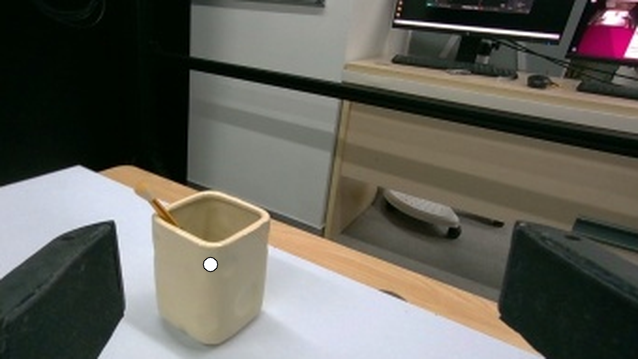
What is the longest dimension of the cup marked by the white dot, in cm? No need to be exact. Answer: 13 centimeters
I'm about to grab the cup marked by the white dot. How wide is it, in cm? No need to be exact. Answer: 9 centimeters
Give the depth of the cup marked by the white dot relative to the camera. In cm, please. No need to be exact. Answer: 31 centimeters
